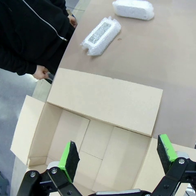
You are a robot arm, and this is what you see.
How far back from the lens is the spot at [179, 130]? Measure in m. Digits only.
0.412
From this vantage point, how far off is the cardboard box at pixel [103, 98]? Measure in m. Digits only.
0.406
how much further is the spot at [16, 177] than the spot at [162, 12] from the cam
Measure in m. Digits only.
1.083
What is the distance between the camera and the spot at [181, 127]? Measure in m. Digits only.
0.411
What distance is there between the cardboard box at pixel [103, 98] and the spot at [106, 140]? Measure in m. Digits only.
0.157
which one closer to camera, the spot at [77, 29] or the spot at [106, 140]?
spot at [106, 140]
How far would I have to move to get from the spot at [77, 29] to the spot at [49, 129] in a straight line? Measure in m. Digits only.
0.474
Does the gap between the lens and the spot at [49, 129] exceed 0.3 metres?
yep
